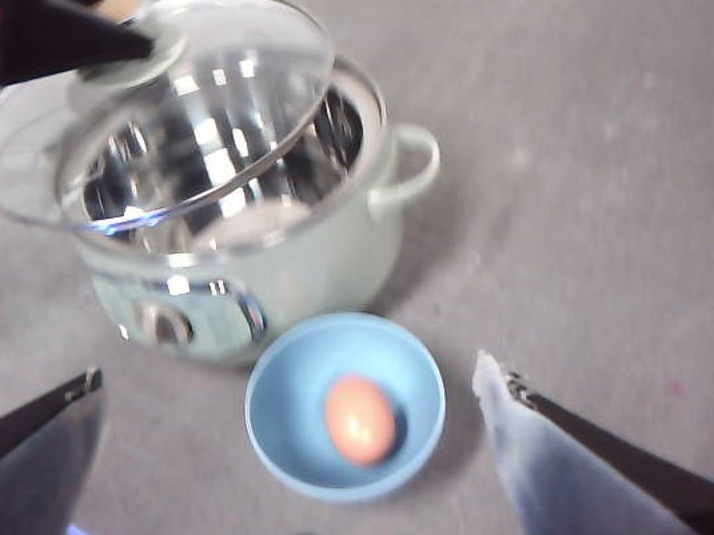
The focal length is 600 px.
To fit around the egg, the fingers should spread 4.3 centimetres.
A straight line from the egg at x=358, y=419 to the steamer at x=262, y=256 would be 11.6 centimetres long.
